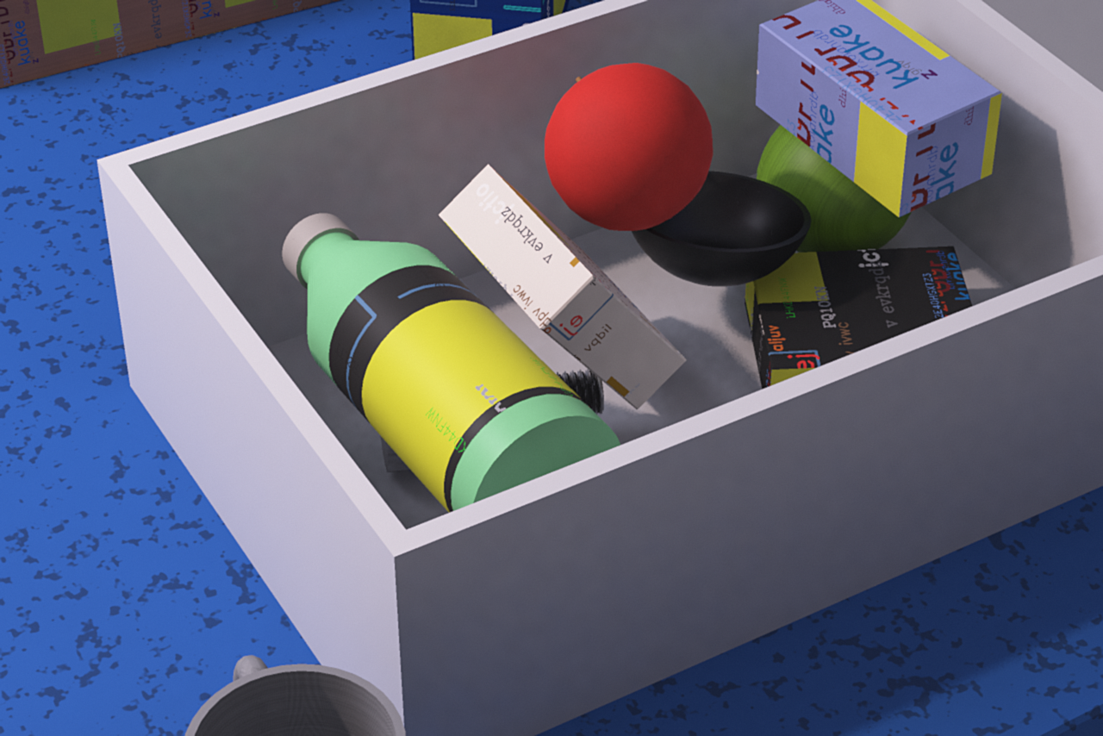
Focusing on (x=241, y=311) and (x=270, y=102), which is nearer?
(x=241, y=311)

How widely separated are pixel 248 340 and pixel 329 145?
157 mm

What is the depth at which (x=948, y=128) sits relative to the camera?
3.369 feet

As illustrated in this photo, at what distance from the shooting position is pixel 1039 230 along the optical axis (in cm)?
108.9

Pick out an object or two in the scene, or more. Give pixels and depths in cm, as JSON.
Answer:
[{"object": "box", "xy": [877, 101], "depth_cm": 103.0}, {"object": "bottle", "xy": [435, 366], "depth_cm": 90.6}]

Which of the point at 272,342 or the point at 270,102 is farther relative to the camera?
the point at 270,102

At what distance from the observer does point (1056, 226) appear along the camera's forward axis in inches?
42.38

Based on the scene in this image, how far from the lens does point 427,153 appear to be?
1073 mm

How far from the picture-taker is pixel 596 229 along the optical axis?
1.153m

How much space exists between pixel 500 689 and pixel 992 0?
7.314 feet

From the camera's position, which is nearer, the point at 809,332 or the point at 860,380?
the point at 860,380

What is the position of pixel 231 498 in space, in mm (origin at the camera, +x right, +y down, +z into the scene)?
(-127, 52, 987)

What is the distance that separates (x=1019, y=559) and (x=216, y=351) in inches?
12.97

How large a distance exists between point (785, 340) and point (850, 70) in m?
0.117

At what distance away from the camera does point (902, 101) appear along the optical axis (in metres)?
1.030

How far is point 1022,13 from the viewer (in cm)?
296.2

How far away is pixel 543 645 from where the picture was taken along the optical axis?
0.895m

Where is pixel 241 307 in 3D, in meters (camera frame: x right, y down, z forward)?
(-0.133, -0.026, 1.069)
